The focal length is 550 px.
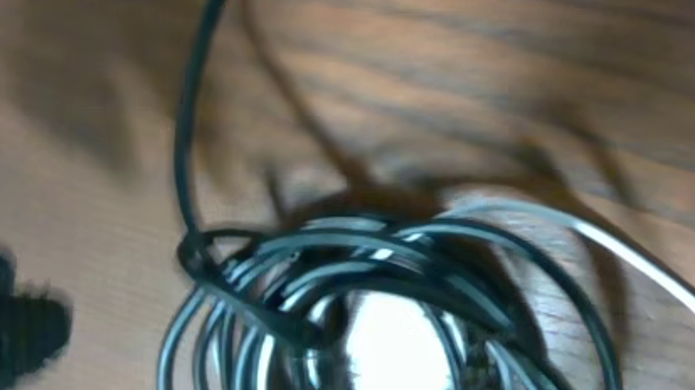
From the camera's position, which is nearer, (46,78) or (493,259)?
(493,259)

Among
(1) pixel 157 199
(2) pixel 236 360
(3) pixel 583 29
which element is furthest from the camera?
(1) pixel 157 199

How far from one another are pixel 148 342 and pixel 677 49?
19.7 centimetres

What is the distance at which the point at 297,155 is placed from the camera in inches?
6.88

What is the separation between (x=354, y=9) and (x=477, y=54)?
1.53 inches

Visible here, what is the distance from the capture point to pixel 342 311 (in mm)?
175

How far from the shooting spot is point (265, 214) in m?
0.182

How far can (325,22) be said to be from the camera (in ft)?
0.541

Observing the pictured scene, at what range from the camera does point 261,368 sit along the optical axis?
169mm

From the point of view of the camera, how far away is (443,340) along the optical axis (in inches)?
6.15

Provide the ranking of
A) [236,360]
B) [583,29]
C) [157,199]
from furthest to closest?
[157,199], [236,360], [583,29]

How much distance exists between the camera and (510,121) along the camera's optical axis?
0.150 m

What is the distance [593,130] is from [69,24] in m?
0.176

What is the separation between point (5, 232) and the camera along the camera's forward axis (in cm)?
22.4

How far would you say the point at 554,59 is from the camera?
14.4 centimetres

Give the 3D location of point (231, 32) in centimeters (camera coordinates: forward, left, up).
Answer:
(17.6, 3.6, 5.1)

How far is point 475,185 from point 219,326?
0.089m

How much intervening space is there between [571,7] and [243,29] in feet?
0.321

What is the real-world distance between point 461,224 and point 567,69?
0.051 metres

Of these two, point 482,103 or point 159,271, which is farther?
point 159,271

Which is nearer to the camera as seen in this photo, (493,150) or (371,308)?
(493,150)

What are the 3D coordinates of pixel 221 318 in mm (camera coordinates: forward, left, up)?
(170, 38, -38)

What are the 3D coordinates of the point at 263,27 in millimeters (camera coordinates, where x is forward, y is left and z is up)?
(172, 26, 52)
